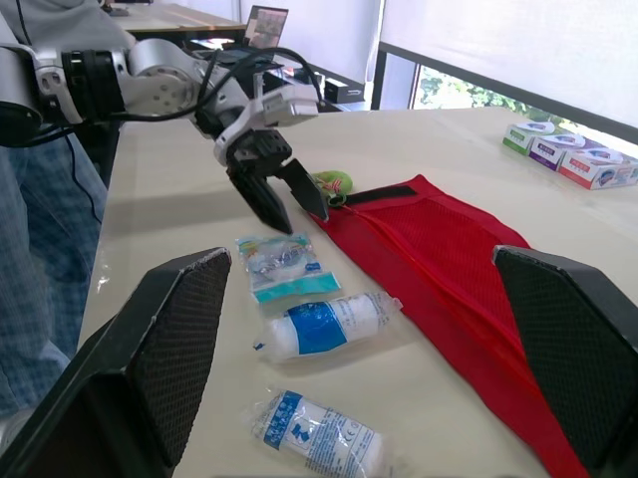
estimated depth of the gauze roll @ (315, 328) = 10.7 in
width of the gauze roll @ (315, 328) = 1.4 in
the gauze roll @ (315, 328) long side = 4.4 in
